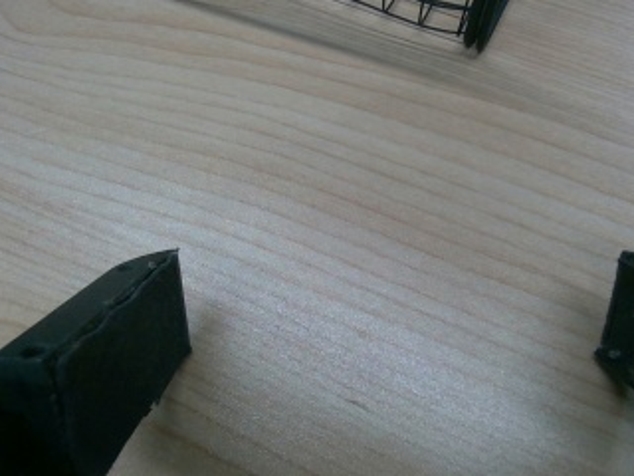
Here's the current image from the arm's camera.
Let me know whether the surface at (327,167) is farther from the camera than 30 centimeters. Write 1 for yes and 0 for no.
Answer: 0
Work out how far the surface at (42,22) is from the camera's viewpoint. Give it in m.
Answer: approximately 0.153 meters
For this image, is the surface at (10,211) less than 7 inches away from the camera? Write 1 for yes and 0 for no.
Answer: 1
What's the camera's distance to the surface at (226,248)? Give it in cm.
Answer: approximately 10.8 centimeters
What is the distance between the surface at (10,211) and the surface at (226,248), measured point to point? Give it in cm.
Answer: approximately 5.8 centimeters
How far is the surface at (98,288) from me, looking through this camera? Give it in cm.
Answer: approximately 6.9 centimeters
